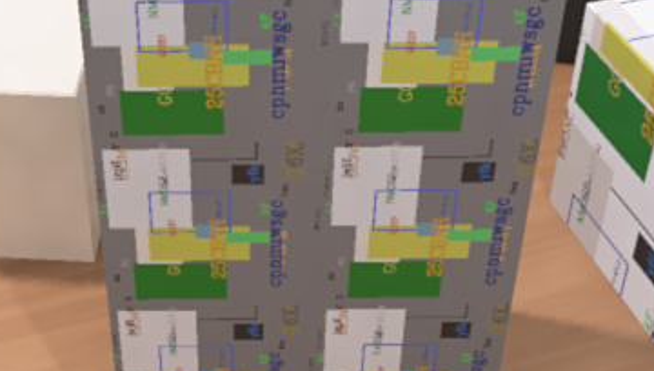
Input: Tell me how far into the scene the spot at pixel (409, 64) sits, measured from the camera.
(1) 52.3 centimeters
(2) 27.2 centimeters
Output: 2
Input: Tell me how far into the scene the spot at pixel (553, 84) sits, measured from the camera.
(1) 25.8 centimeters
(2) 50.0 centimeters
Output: 2
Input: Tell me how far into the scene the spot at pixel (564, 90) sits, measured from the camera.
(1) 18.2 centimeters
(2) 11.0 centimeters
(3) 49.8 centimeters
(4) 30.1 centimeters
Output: 3
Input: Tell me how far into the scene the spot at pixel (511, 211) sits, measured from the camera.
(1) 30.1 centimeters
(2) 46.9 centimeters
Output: 1
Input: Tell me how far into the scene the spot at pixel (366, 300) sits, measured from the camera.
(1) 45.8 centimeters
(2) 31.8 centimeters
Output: 2
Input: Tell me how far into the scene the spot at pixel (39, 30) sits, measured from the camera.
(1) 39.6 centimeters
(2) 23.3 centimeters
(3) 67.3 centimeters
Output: 1
